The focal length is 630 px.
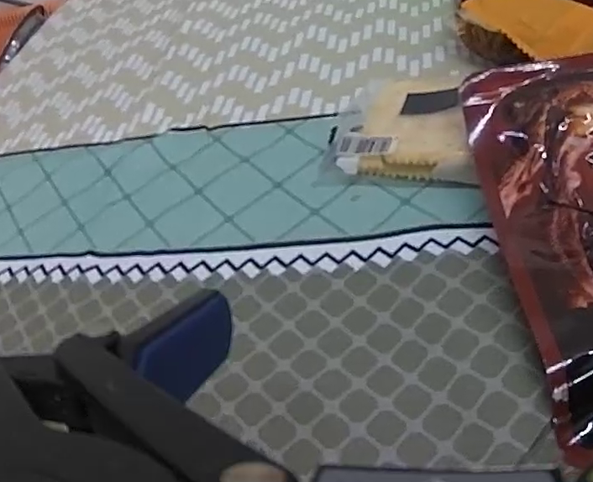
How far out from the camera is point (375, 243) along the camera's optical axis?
231 mm

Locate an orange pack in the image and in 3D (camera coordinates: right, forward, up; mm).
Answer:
[546, 15], at (99, 226, 91)

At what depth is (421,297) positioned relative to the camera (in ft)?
0.67

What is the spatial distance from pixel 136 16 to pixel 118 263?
0.26 meters

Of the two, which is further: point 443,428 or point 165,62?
point 165,62

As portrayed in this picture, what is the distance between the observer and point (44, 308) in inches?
9.48

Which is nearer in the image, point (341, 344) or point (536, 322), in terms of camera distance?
point (536, 322)

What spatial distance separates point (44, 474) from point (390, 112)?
229 mm

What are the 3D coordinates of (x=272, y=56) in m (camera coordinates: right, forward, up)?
(-0.016, 0.351, 0.105)

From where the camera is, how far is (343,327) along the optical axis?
0.21 meters

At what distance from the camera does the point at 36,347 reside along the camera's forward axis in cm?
22.6

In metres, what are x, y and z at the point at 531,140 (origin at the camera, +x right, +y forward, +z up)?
(0.083, 0.208, 0.035)

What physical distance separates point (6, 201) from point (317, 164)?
0.17 metres

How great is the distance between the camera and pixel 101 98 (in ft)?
1.18

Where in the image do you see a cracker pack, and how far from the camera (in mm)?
[397,132], 254 mm

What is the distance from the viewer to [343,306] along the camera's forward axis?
0.21 meters

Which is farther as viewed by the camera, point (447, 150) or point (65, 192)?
point (65, 192)

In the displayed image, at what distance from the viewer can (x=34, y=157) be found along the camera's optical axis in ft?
1.07
